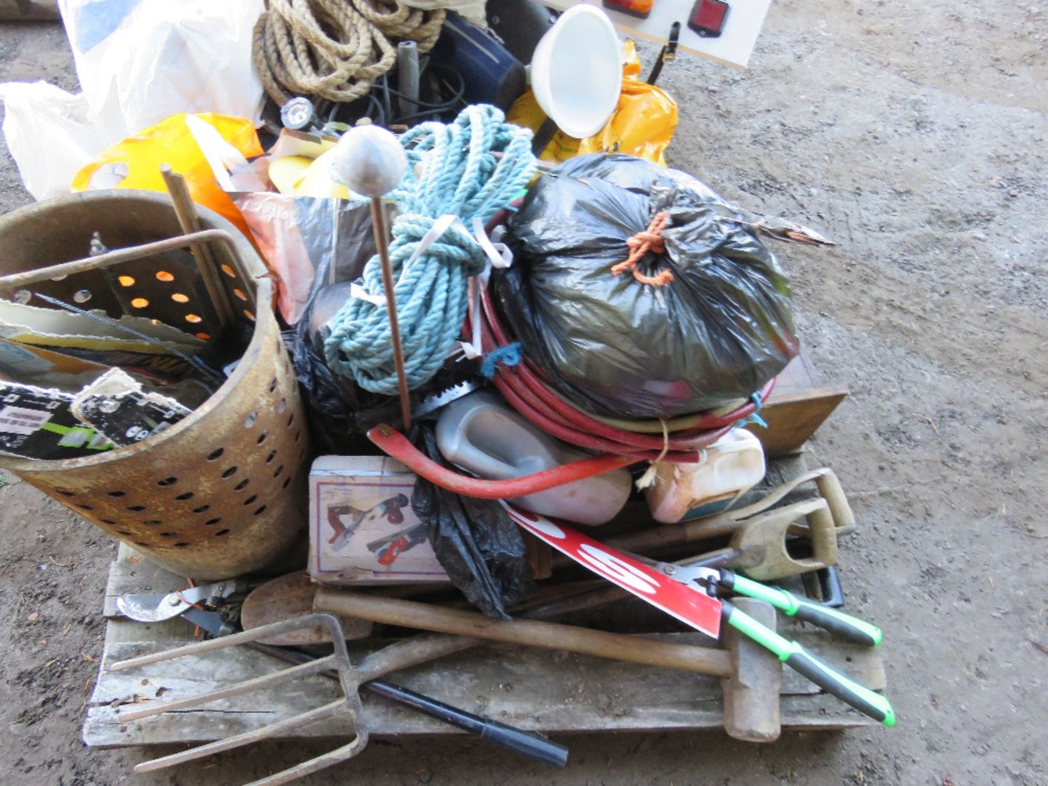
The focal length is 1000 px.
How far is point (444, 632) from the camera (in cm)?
134.7
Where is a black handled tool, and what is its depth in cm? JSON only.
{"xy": [408, 699], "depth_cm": 132.1}
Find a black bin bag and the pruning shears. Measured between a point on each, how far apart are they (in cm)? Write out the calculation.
Black bin bag: pixel (633, 315), depth ≈ 113.3 cm
Pruning shears: pixel (785, 644), depth ≈ 133.5 cm
Difference across the image ≈ 47.8 cm
Depth difference = 133.5 - 113.3 = 20.2 cm
Total distance = √(difference across the image² + depth difference²) = √(47.8² + 20.2²) = 51.9 cm
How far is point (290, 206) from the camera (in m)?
1.376
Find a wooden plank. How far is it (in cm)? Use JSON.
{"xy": [454, 681], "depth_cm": 135.8}
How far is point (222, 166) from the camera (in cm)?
146.5
